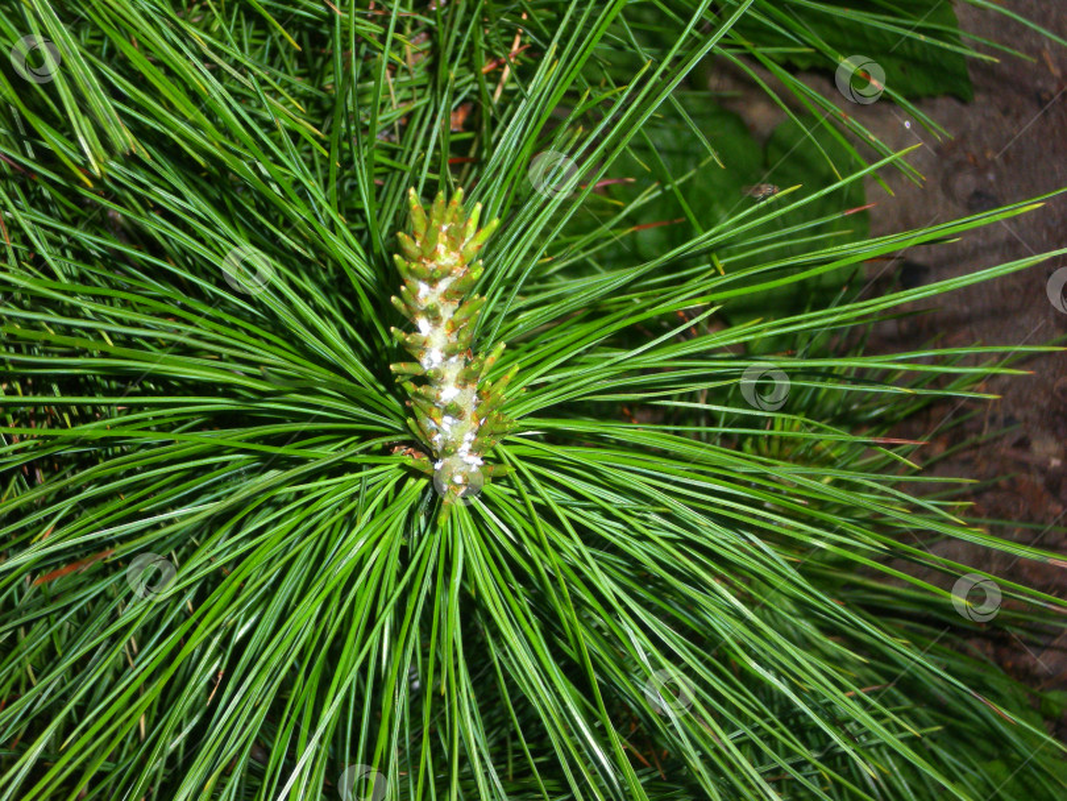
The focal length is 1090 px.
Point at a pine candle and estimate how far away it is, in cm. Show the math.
Location: (448, 347)
Edges: (435, 199), (461, 497)
Span in the image = √((461 − 435)² + (497 − 199)²) = 299 px
Physical span ≈ 8.0 cm
Distance = focal length × physical span ÷ span in the image = 1090 × 8.0 ÷ 299 = 29.2 cm
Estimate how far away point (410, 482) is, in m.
0.336
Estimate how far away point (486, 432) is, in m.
0.311
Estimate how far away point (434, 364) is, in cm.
29.4
